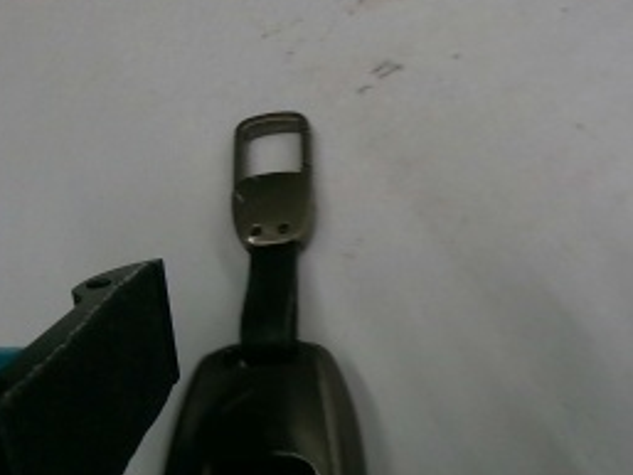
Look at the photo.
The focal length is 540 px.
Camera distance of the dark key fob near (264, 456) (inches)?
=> 3.9 in
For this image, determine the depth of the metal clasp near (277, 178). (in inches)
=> 5.4 in
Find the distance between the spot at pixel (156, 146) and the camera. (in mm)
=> 158 mm
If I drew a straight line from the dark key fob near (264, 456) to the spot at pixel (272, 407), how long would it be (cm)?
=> 0.9 cm
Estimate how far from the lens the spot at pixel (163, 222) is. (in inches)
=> 5.8 in
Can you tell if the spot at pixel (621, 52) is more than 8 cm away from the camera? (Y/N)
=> Y
